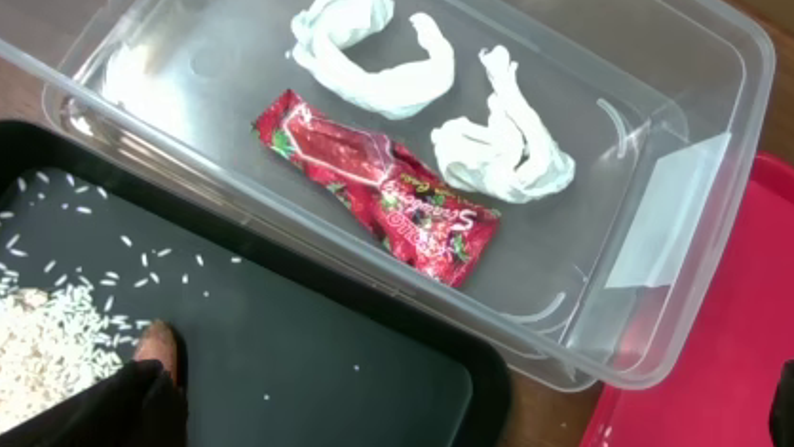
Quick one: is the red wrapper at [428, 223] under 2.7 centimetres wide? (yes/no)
no
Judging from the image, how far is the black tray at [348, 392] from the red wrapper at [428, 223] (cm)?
9.3 centimetres
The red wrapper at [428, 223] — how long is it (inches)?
5.3 inches
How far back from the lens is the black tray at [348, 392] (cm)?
30.6 centimetres
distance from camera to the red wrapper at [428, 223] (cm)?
32.2 centimetres
